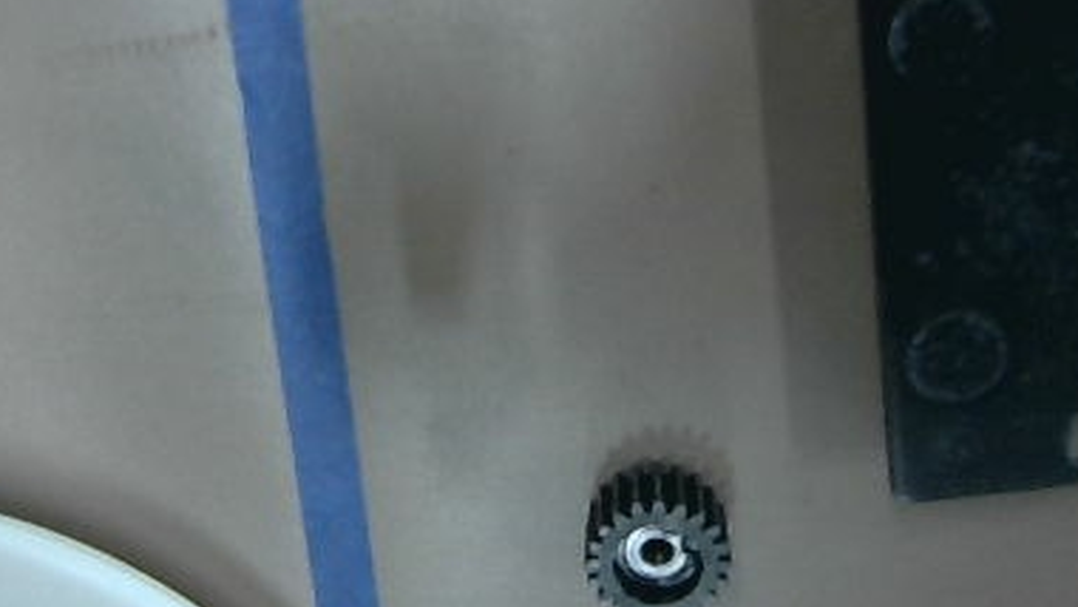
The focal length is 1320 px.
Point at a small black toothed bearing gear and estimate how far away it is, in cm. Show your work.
Location: (662, 551)
Edges: (588, 540), (727, 540)
Span in the image = 727 - 588 = 139 px
True span ≈ 2.1 cm
Depth = focal length × true span / span in the image = 1320 × 2.1 / 139 = 19.9 cm
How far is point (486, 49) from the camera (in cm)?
17.9
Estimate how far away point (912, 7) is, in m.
0.166
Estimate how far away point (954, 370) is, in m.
0.182
